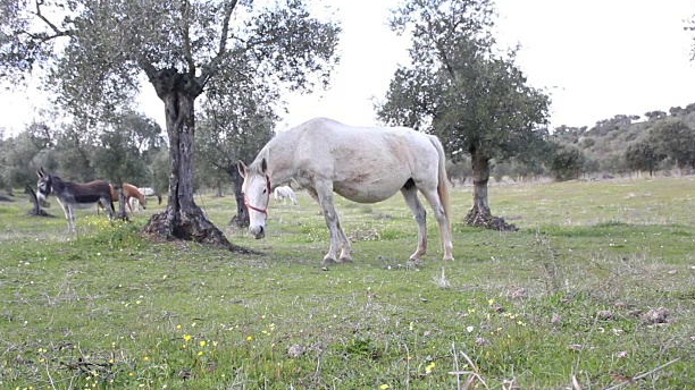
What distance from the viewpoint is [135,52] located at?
1106 centimetres

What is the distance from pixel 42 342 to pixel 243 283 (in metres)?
3.56

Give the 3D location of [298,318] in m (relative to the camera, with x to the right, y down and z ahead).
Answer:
(-0.56, 1.38, 5.46)

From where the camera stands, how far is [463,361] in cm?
402

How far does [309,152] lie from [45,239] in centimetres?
964

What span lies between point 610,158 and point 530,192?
3133cm

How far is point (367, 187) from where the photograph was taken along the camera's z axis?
37.2ft

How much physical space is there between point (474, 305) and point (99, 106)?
1287 centimetres

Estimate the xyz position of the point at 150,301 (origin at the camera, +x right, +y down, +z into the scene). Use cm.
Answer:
(-280, 151, 688)

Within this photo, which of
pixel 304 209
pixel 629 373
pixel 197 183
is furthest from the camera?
pixel 304 209

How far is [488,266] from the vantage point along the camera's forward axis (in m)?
9.88

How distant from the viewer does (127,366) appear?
392 centimetres

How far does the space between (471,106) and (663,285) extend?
13084 millimetres

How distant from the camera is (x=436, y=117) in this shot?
19.8 meters

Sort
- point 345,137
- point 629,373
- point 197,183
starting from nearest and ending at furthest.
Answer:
point 629,373 → point 345,137 → point 197,183

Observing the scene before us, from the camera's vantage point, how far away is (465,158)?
2183 cm

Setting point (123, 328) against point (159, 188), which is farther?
point (159, 188)

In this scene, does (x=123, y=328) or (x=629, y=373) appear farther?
(x=123, y=328)

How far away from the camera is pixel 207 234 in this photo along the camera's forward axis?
1298 cm

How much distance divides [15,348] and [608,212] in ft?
94.9

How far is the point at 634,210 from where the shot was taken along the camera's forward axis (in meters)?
27.7

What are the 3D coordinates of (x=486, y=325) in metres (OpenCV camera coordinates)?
(1.34, 1.26, 4.68)
